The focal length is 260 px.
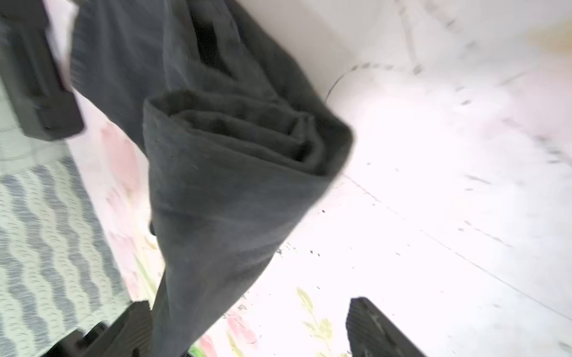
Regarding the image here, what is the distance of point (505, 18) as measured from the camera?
125 mm

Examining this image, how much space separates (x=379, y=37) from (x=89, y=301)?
2.564 feet

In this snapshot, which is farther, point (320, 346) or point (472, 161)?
point (320, 346)

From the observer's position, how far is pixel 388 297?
0.206m

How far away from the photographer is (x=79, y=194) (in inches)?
22.42

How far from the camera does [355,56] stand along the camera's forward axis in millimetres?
158

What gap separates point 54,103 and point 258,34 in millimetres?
420

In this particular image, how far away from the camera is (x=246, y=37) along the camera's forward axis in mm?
175

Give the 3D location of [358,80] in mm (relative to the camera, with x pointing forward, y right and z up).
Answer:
(162, 41, 54)

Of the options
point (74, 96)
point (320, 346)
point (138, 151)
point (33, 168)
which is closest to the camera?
point (320, 346)

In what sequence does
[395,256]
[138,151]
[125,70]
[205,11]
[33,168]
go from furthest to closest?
[33,168]
[138,151]
[125,70]
[395,256]
[205,11]

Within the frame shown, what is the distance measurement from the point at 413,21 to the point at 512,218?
104mm

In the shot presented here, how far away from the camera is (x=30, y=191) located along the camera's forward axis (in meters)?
0.495

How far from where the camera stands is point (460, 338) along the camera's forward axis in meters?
0.189

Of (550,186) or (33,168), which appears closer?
(550,186)

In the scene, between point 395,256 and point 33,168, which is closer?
point 395,256

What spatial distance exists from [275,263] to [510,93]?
0.203 m

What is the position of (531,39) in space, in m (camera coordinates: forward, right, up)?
(0.124, 0.099, 0.054)

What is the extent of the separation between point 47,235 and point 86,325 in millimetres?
233

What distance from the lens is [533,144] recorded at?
13.6cm

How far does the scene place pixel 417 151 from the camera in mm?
161

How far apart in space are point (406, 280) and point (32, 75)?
557 mm

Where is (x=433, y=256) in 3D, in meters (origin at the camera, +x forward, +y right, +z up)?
(0.179, 0.087, -0.043)
